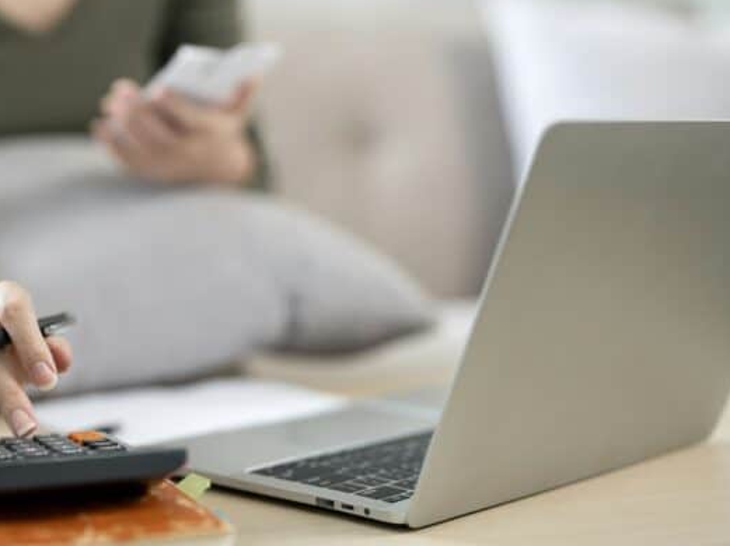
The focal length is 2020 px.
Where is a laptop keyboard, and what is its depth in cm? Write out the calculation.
Position in the image: (362, 469)
Opposite edges: (251, 472), (423, 462)
Span in the image = √((423 - 251)² + (472 - 462)²) = 172 px
Physical span ≈ 9.1 cm
Depth = focal length × physical span / span in the image = 2020 × 9.1 / 172 = 106.9 cm
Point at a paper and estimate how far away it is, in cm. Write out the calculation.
Position in the image: (184, 408)
Opposite edges: (38, 419), (343, 399)
Span in the image = √((343 - 38)² + (419 - 399)²) = 306 px
Physical span ≈ 20.1 cm
Depth = focal length × physical span / span in the image = 2020 × 20.1 / 306 = 132.7 cm
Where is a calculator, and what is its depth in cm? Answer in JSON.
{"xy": [37, 465], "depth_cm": 90.8}
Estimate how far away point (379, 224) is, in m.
1.95
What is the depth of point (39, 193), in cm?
147.7
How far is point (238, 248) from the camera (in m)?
1.47
